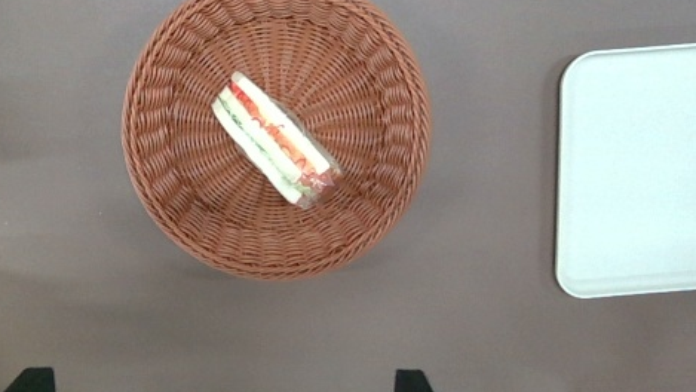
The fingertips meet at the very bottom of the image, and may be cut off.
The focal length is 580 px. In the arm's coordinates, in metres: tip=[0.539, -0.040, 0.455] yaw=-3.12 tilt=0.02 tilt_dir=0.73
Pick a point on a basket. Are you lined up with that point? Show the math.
Basket: pixel (180, 186)
Spot straight below the gripper: (265, 166)
Offset right in the picture: about -0.088 m
Offset up in the picture: about -0.018 m
Picture right, in the arm's axes = (cos(yaw), sin(yaw)) = (cos(-3.12), sin(-3.12)) = (-1.000, -0.022)
Picture up, in the arm's axes = (-sin(yaw), cos(yaw)) = (0.022, -1.000)
Move = offset right * picture right + offset up * picture up = -0.088 * (-1.000, -0.022) + (-0.018) * (0.022, -1.000) = (0.088, 0.020) m
Goal = tip + move = (0.539, -0.040) + (0.088, 0.020) = (0.627, -0.020) m
Length of the move = sqrt(0.088^2 + 0.020^2) = 0.090 m
Lined up (within 0.02 m)? 0.090 >= 0.02, so no
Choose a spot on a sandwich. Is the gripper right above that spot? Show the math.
Sandwich: pixel (276, 138)
Spot straight below the gripper: (265, 166)
Offset right in the picture: about 0.013 m
Offset up in the picture: about 0.038 m
Picture right, in the arm's axes = (cos(yaw), sin(yaw)) = (cos(-3.12), sin(-3.12)) = (-1.000, -0.022)
Picture up, in the arm's axes = (-sin(yaw), cos(yaw)) = (0.022, -1.000)
Move = offset right * picture right + offset up * picture up = 0.013 * (-1.000, -0.022) + 0.038 * (0.022, -1.000) = (-0.012, -0.038) m
Goal = tip + move = (0.539, -0.040) + (-0.012, -0.038) = (0.527, -0.078) m
Length of the move = sqrt((-0.012)^2 + (-0.038)^2) = 0.040 m
Lined up (within 0.02 m)? 0.040 >= 0.02, so no
